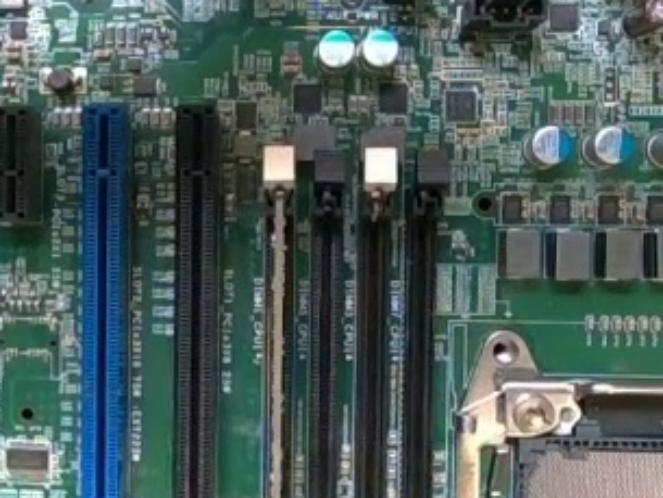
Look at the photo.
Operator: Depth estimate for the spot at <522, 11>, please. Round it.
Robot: 19 cm
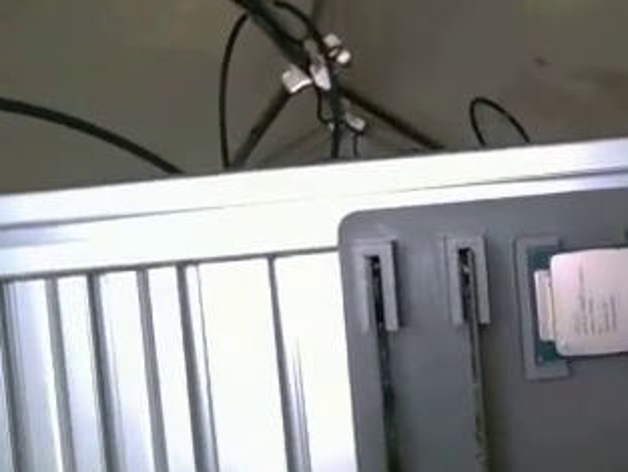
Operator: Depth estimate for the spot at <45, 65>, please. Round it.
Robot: 130 cm
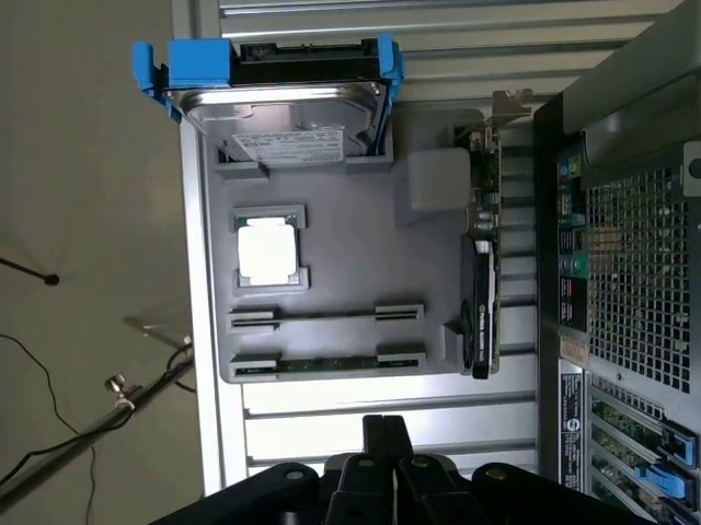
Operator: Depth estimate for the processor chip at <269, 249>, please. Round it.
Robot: 32 cm
